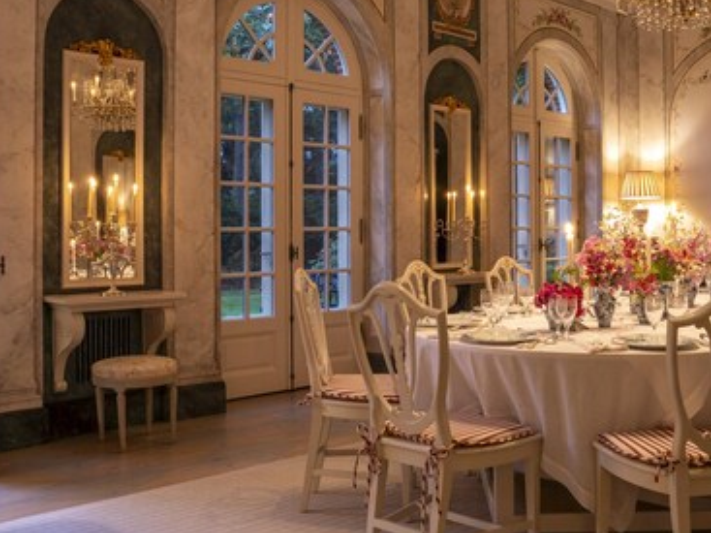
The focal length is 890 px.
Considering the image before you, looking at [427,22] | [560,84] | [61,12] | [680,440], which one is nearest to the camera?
[680,440]

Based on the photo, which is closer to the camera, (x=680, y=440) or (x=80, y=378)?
(x=680, y=440)

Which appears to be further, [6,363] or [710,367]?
[6,363]

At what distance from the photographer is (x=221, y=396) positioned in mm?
5928

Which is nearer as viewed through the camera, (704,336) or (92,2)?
(704,336)

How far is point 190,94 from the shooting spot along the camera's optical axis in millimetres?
5767

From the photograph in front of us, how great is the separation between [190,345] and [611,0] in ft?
19.7

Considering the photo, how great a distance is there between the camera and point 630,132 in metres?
9.45

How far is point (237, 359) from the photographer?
6.32 m

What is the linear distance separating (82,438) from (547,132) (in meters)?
5.47

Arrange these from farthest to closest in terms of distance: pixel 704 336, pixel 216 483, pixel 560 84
pixel 560 84, pixel 216 483, pixel 704 336

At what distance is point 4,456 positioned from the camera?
489 cm

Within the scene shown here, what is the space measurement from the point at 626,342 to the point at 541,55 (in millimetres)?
6059

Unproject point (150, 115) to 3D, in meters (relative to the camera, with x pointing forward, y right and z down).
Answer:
(5.61, -1.27, -0.94)

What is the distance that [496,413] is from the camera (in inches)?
129

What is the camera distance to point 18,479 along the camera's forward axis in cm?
445

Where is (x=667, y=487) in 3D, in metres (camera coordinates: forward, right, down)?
(2.65, 0.93, 0.66)

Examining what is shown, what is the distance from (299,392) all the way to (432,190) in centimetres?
201

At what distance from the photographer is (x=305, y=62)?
6.70 meters

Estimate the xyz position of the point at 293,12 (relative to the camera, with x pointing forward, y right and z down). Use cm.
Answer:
(660, -46, -189)

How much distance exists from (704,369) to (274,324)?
3.97 m

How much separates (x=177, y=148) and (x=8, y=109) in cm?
107

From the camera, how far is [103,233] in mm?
5366
